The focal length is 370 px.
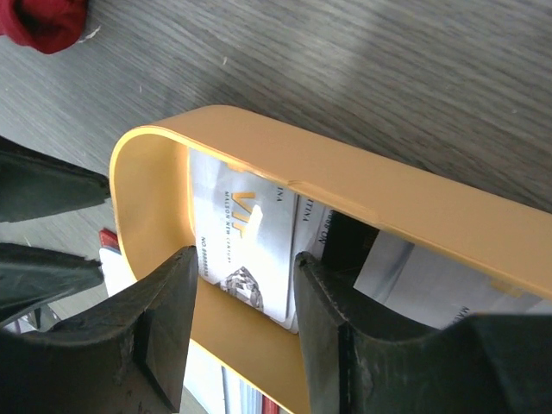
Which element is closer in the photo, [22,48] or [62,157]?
[22,48]

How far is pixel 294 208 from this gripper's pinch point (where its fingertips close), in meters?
0.029

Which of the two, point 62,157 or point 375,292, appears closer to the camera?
point 375,292

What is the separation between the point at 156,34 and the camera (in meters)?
0.160

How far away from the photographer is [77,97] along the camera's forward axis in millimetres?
215

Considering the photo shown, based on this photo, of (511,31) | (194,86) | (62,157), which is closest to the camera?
(511,31)

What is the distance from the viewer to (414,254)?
118mm

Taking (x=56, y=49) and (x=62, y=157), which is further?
(x=62, y=157)

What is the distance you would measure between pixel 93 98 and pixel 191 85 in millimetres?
80

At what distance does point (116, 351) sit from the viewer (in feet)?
0.194

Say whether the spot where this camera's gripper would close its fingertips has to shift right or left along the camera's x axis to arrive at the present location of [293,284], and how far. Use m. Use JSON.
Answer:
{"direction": "right", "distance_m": 0.020}

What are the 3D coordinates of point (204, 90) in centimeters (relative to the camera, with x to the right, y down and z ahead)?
(-3.0, -5.0, 15.8)

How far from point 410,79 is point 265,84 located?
0.172ft

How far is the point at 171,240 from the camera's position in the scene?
0.181 metres

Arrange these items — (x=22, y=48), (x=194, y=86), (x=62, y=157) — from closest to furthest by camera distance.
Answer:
1. (x=194, y=86)
2. (x=22, y=48)
3. (x=62, y=157)

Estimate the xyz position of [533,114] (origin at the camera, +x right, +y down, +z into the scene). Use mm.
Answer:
(67, -24, 101)

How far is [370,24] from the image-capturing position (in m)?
0.112

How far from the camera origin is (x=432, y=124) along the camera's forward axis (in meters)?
0.115

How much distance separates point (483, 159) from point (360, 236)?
44mm

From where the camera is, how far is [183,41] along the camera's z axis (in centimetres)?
15.3

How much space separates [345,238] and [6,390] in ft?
0.362

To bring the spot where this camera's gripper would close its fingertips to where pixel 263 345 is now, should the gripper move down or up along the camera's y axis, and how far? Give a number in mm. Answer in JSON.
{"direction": "down", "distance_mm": 43}

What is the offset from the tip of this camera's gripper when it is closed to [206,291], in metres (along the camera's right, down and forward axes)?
(-0.022, 0.023, 0.038)

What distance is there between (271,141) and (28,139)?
24.8cm

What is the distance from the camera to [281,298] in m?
0.166

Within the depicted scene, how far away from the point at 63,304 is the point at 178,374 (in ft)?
1.223

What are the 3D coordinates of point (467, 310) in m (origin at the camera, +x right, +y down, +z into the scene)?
(0.059, 0.032, 0.118)
